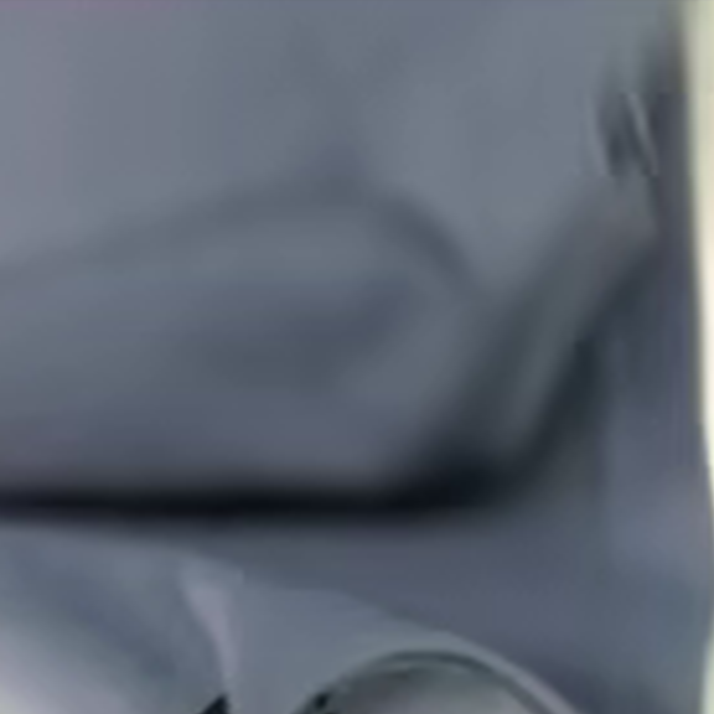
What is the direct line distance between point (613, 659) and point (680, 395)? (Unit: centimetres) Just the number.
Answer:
6
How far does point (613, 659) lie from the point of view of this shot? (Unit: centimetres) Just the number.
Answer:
24
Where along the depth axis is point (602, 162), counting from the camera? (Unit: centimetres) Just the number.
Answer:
21
